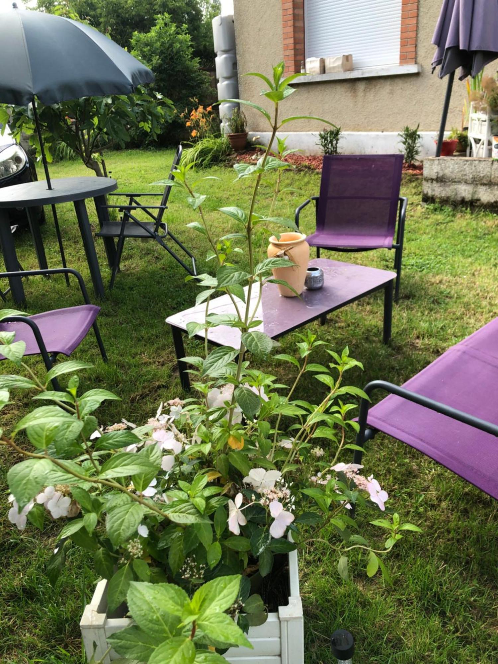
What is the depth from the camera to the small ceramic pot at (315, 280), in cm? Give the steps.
Edge pixels: (314, 266), (314, 290)
Real span across the view: about 13.0 cm
Span in pixels = 290 - 266 = 24 px
Focal length: about 530 px
Depth = focal length * real span / span in pixels = 530 * 13.0 / 24 = 287.1 cm
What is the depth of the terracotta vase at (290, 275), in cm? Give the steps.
Edge pixels: (283, 233), (300, 294)
Real span across the view: about 31.9 cm
Span in pixels = sqrt((300 - 283)^2 + (294 - 233)^2) = 63 px
Depth = focal length * real span / span in pixels = 530 * 31.9 / 63 = 268.4 cm
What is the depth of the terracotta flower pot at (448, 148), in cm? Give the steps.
Edge pixels: (441, 147), (457, 147)
Real span across the view: about 18.7 cm
Span in pixels = 457 - 441 = 16 px
Depth = focal length * real span / span in pixels = 530 * 18.7 / 16 = 619.4 cm
